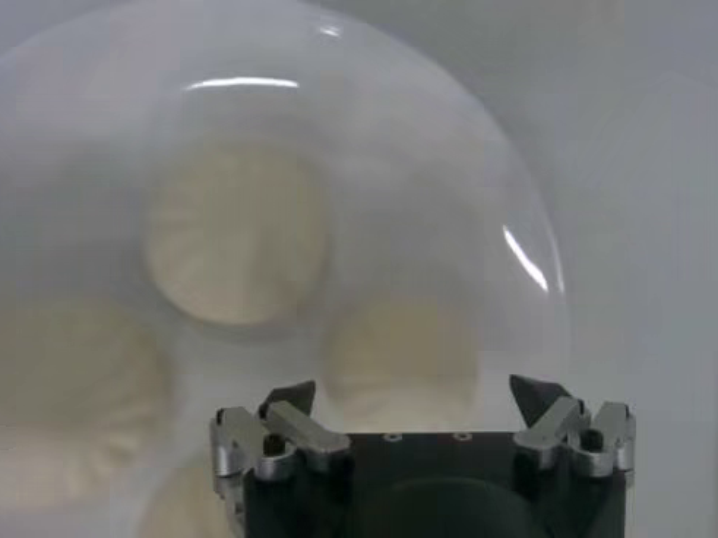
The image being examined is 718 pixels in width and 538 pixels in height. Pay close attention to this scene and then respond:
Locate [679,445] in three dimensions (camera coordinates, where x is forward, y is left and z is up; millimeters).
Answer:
(320, -227, -125)

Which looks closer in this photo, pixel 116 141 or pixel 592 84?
pixel 116 141

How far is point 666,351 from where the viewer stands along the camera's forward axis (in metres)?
0.32

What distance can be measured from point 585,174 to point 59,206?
28.3 centimetres

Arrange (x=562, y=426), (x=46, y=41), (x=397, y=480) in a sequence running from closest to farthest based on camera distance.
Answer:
1. (x=397, y=480)
2. (x=562, y=426)
3. (x=46, y=41)

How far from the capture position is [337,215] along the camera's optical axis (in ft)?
0.79

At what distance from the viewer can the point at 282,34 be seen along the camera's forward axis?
0.22m

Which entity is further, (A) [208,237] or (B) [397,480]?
(A) [208,237]

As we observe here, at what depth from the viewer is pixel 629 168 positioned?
0.31m

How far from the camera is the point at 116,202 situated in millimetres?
211

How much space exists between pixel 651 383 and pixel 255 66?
312mm

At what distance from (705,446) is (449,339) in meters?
0.23

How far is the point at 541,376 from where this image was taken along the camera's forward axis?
0.27 m

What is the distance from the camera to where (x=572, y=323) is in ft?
0.95

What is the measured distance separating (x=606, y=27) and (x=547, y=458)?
288mm

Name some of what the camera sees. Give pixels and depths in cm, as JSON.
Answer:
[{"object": "baozi", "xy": [398, 351], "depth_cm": 24.9}]

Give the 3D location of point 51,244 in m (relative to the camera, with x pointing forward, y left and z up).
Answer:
(0.203, 0.124, 0.010)

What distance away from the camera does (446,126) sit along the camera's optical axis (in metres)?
0.25
